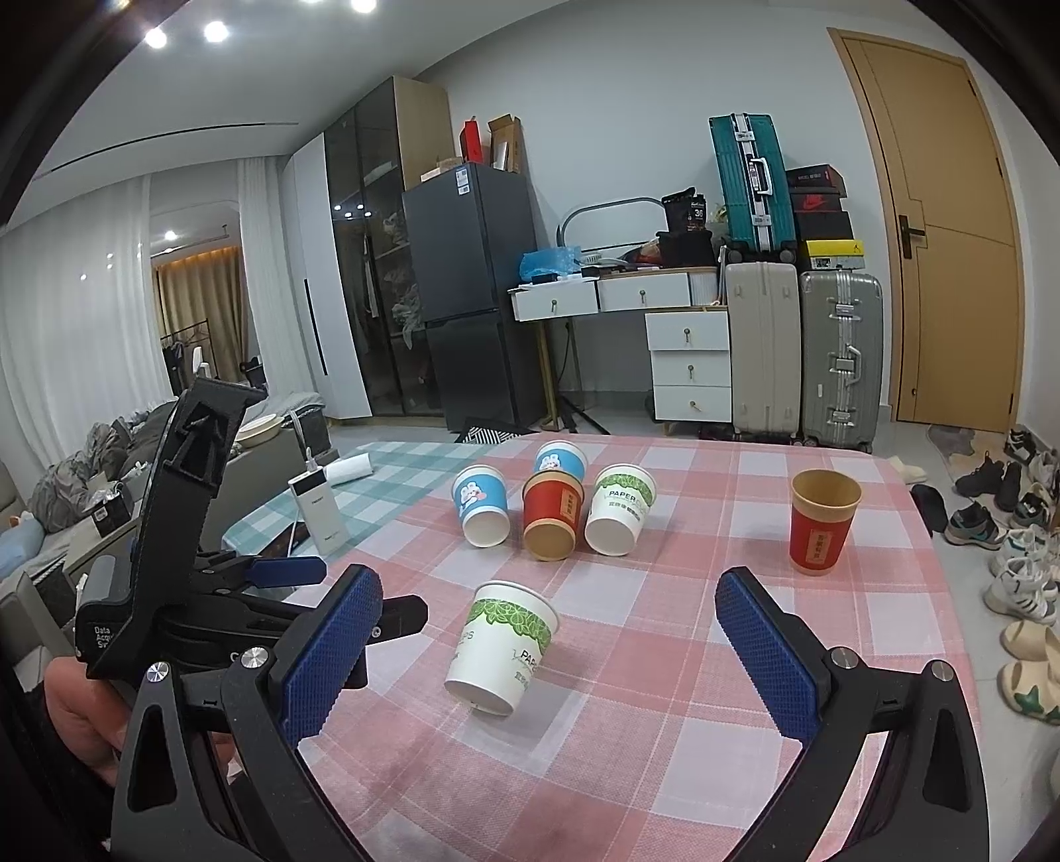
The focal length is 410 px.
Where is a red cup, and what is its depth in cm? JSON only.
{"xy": [554, 495], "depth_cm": 44.5}
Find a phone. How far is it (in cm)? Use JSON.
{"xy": [285, 543], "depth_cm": 70.6}
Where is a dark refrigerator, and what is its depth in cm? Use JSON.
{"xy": [469, 219], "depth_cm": 175.0}
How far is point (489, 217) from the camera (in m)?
1.771
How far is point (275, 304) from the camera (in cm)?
254.4
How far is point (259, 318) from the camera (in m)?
2.456
